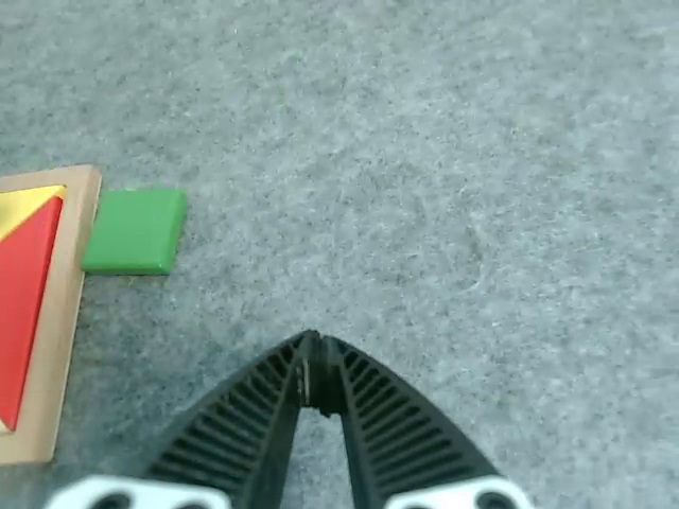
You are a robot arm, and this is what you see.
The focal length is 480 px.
1. If every pixel's x is replaced by the image width minus x, which side of the green square at pixel (138, 223) does the red triangle at pixel (27, 246) land on, left or right?
right
2. If a spotlight crossed the photo starting at the left edge, would it light the yellow triangle at pixel (17, 204) after or before lighting the centre?
before
3. Putting the green square at pixel (138, 223) and the red triangle at pixel (27, 246) in a lunchbox without changing their sideways order in the image, on which side does the green square at pixel (138, 223) end up: right or left?
right
4. Taking min over x of the image's centre point and the yellow triangle at pixel (17, 204), which would be picked, the centre or the object?
the object
